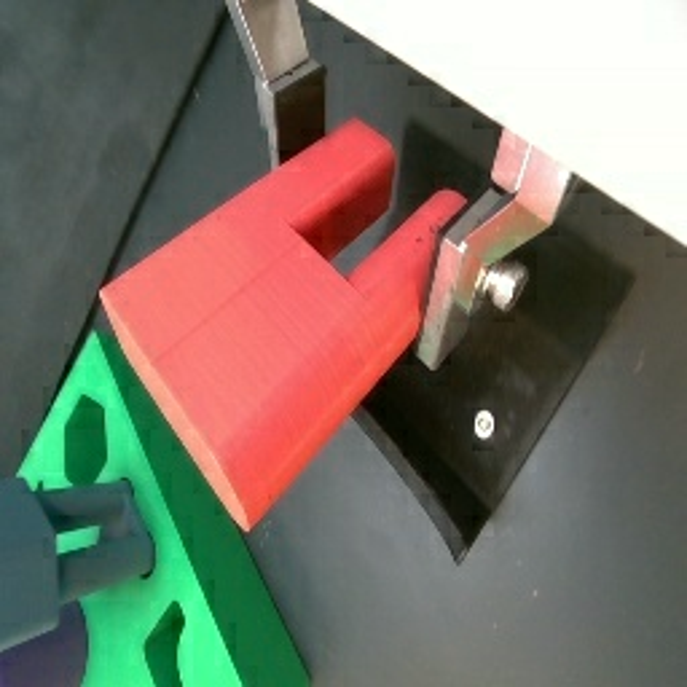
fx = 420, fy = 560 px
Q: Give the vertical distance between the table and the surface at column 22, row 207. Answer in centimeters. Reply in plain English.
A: Its height is 6.1 centimeters.
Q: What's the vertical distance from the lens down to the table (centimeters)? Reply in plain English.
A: The camera is at 23.7 centimeters.
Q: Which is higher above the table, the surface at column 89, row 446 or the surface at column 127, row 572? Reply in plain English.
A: The surface at column 127, row 572 is higher.
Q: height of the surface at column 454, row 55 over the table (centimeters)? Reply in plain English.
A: It's 16.8 centimeters up.
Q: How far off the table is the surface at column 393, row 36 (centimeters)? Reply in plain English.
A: It's 16.7 centimeters up.
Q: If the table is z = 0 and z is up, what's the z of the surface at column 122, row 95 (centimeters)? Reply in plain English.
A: It's 3.7 centimeters up.
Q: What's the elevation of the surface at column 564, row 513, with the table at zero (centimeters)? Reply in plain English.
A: Its height is 0.0 centimeters.
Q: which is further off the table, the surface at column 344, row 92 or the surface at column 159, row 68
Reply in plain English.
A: The surface at column 159, row 68 is higher.
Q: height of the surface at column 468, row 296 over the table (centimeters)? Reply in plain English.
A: Its height is 11.4 centimeters.
